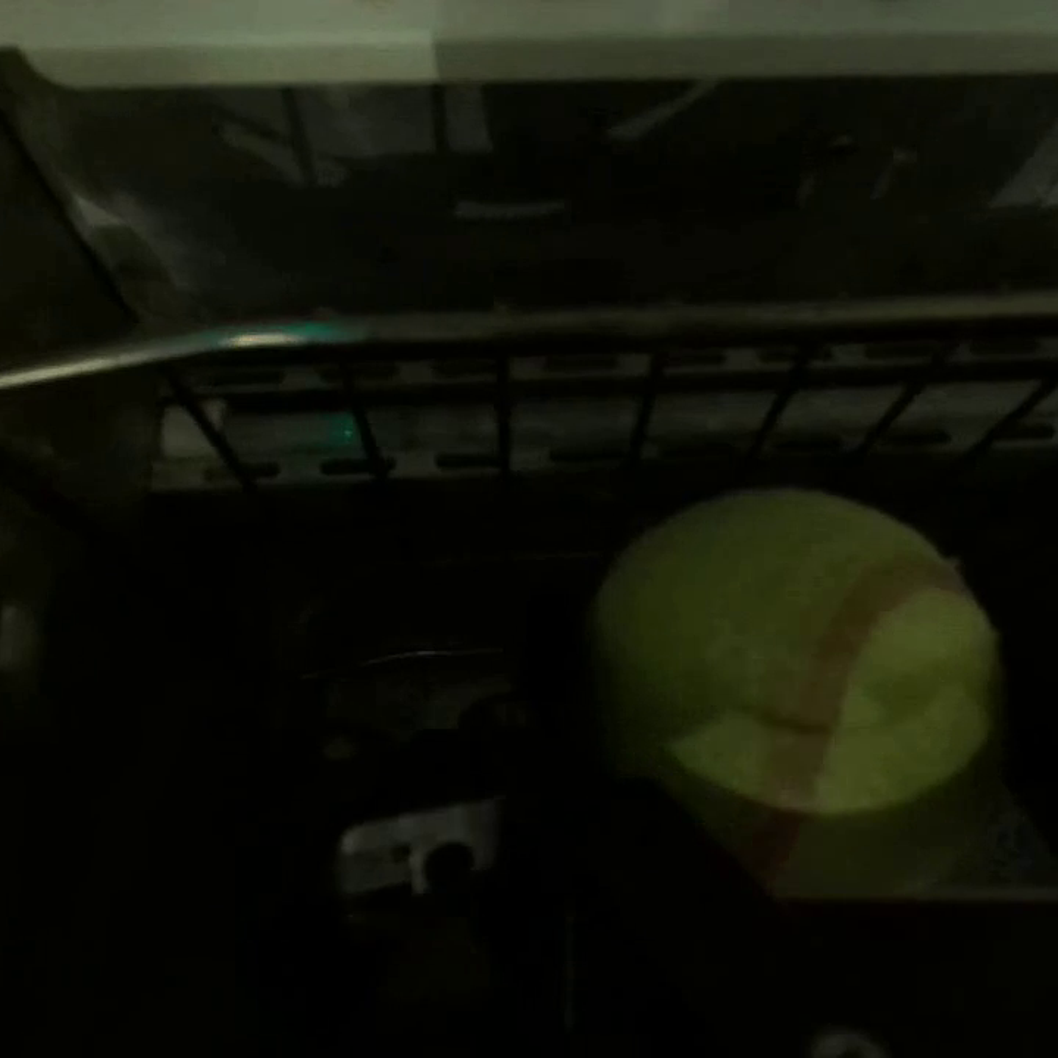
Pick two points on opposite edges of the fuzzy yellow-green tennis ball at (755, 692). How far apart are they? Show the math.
Real size ≈ 5.3 cm
Opposite edges: (600, 692), (997, 692)
Apparent size = 997 - 600 = 397 px
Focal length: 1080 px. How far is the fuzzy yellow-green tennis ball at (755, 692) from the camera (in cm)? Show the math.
Depth = focal length · real size / apparent size = 1080 · 5.3 / 397 = 14.4 cm
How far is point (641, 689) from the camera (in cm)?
14.8
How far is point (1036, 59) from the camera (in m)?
0.142
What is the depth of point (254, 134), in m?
0.162
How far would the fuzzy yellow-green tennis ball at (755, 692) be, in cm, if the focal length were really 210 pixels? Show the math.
Depth = focal length · real size / apparent size = 210 · 5.3 / 397 = 2.8 cm
